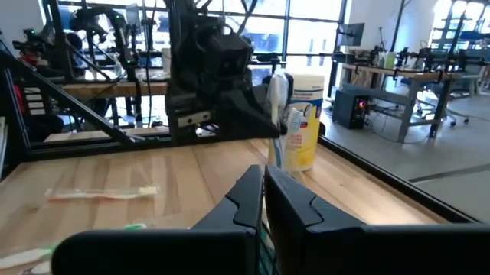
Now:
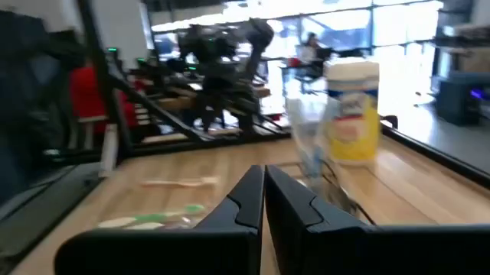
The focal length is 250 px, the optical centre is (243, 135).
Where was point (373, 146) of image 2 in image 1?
[313, 152]
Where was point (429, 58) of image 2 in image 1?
[328, 70]
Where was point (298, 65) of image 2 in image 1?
hidden
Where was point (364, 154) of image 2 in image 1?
[305, 160]
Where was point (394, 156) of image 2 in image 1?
[327, 162]
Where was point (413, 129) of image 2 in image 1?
hidden
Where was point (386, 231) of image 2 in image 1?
on the gripper
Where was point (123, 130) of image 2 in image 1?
[19, 125]
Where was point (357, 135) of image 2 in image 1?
[302, 142]
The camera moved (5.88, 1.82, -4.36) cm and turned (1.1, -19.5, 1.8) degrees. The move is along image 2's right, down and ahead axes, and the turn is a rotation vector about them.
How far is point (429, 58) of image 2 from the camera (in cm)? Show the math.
In image 1: (328, 70)
Lens distortion: small
Without the rotation = (328, 70) rotated by (-1.1, 19.5, -1.8) degrees = (437, 58)
Shift in x = 437 - 429 = 8 px, too small to triangulate
Depth ≈ 364.6 cm
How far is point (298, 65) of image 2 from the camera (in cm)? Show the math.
In image 1: hidden, so can't triangulate
Depth ≈ 390.6 cm
